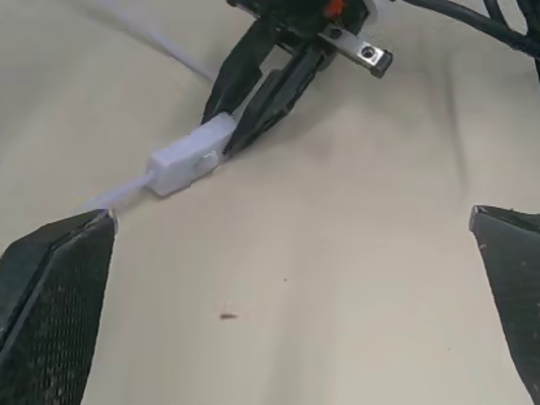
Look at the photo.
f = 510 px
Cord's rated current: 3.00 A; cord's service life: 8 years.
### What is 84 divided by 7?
84 divided by 7 is 12.

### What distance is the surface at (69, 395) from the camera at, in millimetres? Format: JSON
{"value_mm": 76}

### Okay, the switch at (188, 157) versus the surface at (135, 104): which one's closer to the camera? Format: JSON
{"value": "switch at (188, 157)"}

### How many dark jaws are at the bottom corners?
There are two dark jaws, one on each side.

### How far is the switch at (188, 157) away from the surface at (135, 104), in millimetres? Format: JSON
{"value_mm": 71}

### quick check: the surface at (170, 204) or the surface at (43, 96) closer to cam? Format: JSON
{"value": "surface at (170, 204)"}

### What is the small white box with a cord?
It is an inline cord switch.

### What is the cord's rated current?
The cord's rated current is 3.00 A.

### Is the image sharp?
No, the image is a little soft and low in detail.

